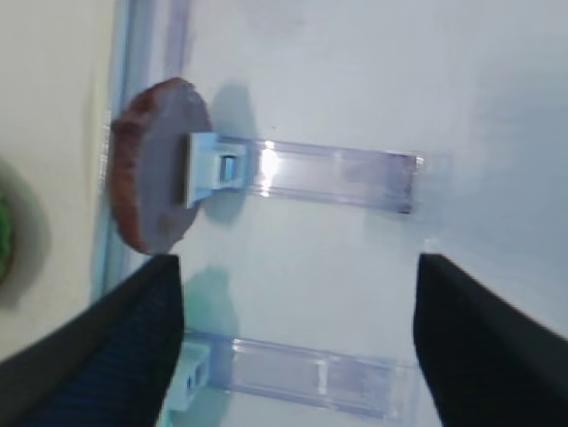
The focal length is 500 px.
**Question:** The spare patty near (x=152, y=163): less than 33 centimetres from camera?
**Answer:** yes

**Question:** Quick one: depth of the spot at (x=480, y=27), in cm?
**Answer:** 26.6

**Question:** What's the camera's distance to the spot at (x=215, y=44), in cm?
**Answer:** 30.1

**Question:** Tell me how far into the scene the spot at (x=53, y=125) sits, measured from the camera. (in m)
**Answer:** 0.330

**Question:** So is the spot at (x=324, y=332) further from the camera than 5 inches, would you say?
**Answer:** yes

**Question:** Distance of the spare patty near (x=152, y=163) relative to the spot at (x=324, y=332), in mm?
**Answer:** 151

